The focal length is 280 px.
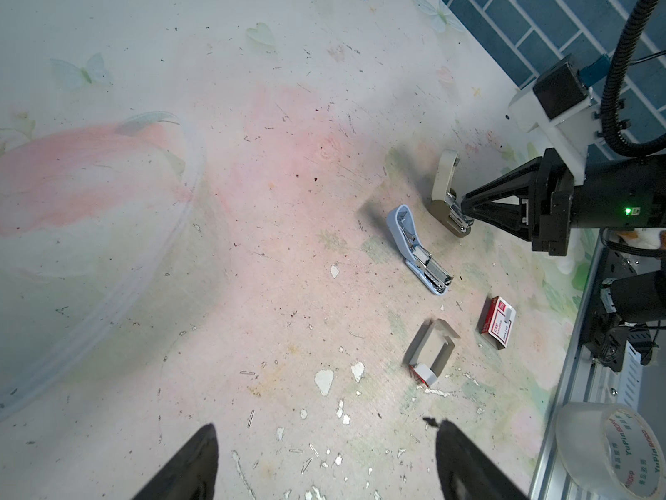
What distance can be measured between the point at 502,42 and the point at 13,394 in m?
0.836

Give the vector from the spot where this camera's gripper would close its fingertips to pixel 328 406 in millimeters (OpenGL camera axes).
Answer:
(-1, -74, -154)

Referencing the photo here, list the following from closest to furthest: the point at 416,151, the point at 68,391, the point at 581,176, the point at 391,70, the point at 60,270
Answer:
the point at 68,391 < the point at 60,270 < the point at 581,176 < the point at 416,151 < the point at 391,70

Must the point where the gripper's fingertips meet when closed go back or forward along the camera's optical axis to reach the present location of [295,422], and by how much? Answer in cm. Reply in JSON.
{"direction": "forward", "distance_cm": 14.0}

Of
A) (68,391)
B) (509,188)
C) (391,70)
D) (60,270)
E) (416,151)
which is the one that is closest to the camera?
(68,391)

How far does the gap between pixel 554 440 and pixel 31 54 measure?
2.134ft

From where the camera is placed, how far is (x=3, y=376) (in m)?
0.175

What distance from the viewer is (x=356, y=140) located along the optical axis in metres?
0.362

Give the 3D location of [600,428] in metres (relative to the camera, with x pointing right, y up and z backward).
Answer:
(0.285, -0.178, -0.294)

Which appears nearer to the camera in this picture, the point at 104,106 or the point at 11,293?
the point at 11,293

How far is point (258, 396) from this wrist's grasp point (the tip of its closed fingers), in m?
0.159

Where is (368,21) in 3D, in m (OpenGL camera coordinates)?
(0.052, 0.320, -0.452)

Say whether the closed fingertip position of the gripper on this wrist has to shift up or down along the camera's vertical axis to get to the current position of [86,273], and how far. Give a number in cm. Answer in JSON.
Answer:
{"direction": "up", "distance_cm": 4.1}

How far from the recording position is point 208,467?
0.078 metres

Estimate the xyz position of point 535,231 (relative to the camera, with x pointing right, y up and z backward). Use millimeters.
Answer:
(198, 15, -282)

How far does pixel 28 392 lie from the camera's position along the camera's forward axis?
0.176 metres

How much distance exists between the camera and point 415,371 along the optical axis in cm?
27.4

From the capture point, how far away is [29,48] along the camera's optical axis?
0.254m

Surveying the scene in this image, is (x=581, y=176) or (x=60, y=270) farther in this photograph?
(x=581, y=176)

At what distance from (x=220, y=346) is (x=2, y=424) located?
0.449ft

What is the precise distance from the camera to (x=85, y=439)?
0.585 ft

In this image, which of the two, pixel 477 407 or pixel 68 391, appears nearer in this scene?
pixel 68 391

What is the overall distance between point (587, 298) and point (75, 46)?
697 mm

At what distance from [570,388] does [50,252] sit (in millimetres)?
570

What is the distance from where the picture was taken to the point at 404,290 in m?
0.315

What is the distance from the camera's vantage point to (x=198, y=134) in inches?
11.25

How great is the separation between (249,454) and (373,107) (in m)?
0.394
